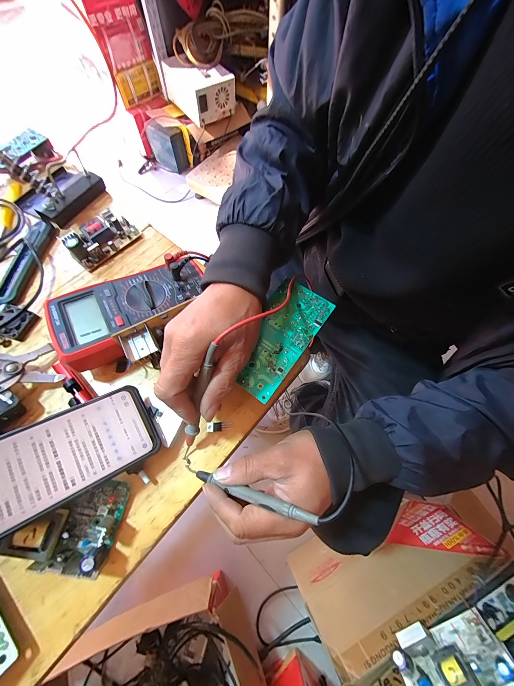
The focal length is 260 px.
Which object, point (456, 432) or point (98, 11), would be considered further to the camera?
point (98, 11)

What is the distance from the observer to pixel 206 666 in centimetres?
55.5

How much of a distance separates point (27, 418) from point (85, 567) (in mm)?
173

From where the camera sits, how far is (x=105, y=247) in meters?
0.388

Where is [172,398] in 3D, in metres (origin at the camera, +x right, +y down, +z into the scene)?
(-0.069, 0.045, 0.213)

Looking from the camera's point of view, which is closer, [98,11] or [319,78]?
[319,78]

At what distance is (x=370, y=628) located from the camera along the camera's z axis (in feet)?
1.224

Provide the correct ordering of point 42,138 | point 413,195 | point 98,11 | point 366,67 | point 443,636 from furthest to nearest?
point 98,11
point 42,138
point 443,636
point 413,195
point 366,67

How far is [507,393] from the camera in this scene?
0.254 metres

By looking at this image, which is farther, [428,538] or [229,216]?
[428,538]

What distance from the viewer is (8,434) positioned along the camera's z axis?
0.744 ft

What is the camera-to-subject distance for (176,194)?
4.097ft

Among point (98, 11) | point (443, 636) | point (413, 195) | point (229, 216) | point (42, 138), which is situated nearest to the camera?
point (413, 195)

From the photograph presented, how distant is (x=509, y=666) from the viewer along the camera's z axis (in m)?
0.295

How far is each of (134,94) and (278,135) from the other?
1408 millimetres

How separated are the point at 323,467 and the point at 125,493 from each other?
0.641 ft

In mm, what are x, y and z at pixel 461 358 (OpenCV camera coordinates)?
(268, 21, 343)

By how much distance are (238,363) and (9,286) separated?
13.90 inches

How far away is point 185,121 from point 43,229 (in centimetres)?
111.1

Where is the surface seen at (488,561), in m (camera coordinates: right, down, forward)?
(0.350, 0.331, 0.396)

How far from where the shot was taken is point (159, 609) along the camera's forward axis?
521 millimetres

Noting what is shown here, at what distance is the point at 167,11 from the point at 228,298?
1519 millimetres

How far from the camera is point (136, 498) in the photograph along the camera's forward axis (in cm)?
26.6
